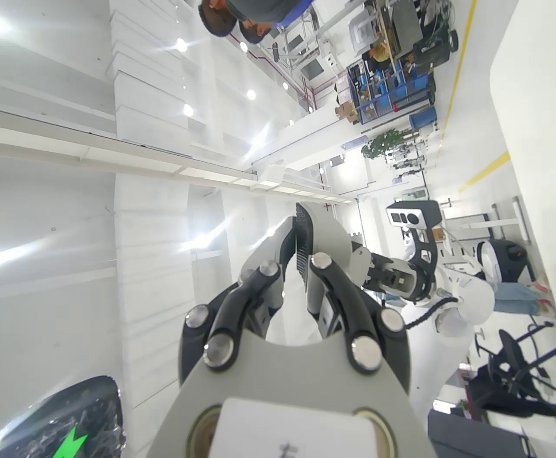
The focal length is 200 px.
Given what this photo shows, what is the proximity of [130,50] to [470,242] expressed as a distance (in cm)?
646.6

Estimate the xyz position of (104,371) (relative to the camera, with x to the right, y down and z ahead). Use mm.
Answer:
(-2966, 2469, 3009)

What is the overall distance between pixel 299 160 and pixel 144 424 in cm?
644.3

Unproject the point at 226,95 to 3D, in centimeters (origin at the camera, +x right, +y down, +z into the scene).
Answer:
(-184.3, -321.8, 520.5)

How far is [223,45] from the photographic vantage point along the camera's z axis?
5291 millimetres

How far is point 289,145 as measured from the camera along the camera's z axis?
6028 millimetres

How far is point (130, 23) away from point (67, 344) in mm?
5339

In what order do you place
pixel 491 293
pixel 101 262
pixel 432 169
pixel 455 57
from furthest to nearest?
pixel 432 169 > pixel 101 262 > pixel 455 57 > pixel 491 293

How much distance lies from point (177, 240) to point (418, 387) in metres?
4.501

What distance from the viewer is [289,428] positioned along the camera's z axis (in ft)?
0.146

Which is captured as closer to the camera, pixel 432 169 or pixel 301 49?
pixel 301 49

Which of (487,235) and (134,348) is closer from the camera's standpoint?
(487,235)

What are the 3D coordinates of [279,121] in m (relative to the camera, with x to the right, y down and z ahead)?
(-0.514, -3.127, 6.502)

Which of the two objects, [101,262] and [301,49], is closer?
[101,262]

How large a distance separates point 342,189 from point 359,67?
429.4 cm

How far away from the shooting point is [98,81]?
124.00 inches

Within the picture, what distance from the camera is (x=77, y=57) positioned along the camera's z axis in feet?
9.728

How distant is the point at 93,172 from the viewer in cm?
322.7

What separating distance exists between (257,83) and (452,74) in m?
5.106

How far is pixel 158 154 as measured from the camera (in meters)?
3.330

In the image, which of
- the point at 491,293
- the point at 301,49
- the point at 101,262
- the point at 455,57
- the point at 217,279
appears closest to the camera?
the point at 491,293

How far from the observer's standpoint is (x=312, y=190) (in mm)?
6850

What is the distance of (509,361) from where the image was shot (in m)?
1.749
